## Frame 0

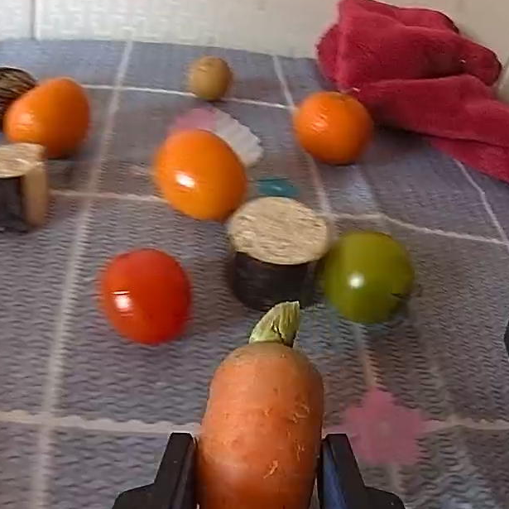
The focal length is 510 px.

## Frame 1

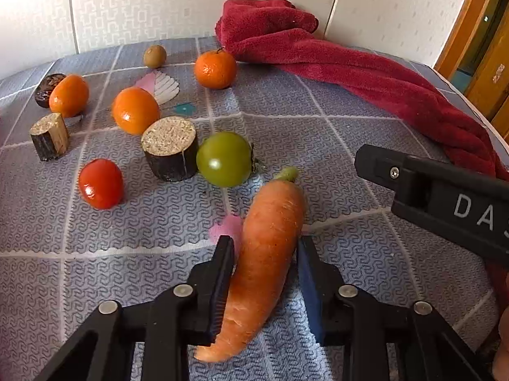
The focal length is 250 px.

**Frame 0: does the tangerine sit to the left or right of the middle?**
right

